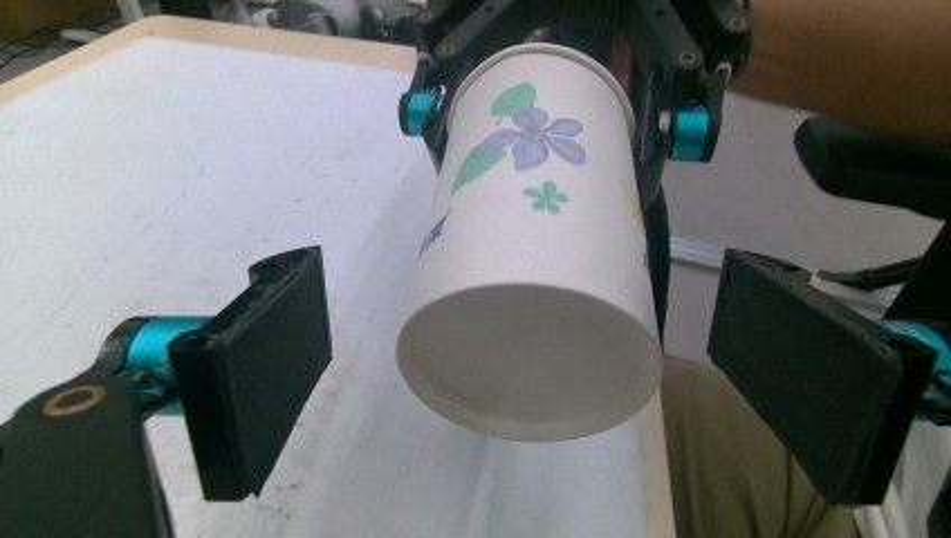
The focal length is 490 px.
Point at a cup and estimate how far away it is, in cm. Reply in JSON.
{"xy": [532, 258], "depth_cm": 9.3}
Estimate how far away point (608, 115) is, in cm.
13.5
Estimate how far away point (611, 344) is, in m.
0.097
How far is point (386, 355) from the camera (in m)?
0.247
